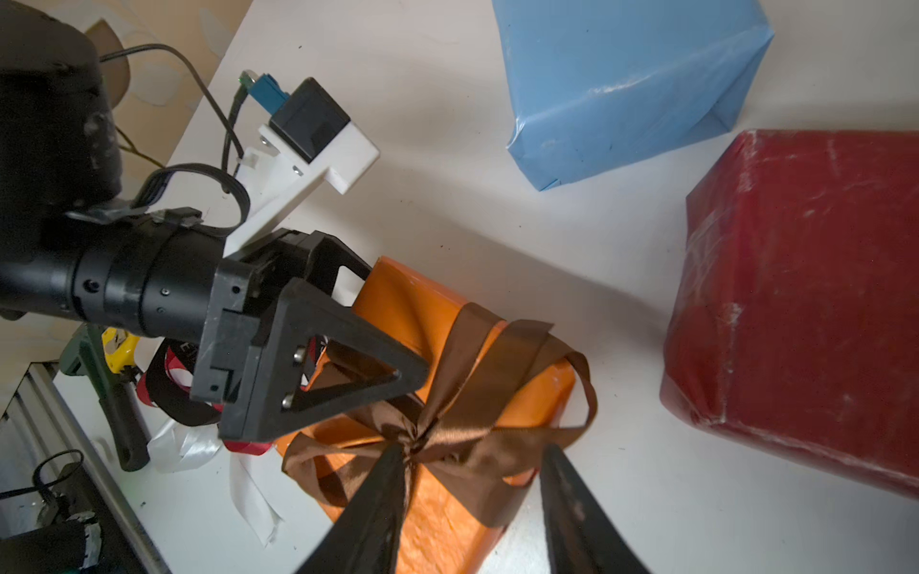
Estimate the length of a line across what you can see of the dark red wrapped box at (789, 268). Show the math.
Actual size ≈ 13.4 cm
Edge pixels: (789, 130), (789, 459)
Size in pixels = 459 - 130 = 329 px
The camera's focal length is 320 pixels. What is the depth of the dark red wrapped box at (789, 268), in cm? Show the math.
Depth = focal length · actual size / size in pixels = 320 · 13.4 / 329 = 13.0 cm
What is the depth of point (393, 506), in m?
0.08
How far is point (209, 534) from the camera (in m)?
0.30
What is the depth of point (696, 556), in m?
0.18
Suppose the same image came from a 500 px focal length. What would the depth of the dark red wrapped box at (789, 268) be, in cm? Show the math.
Depth = focal length · actual size / size in pixels = 500 · 13.4 / 329 = 20.4 cm
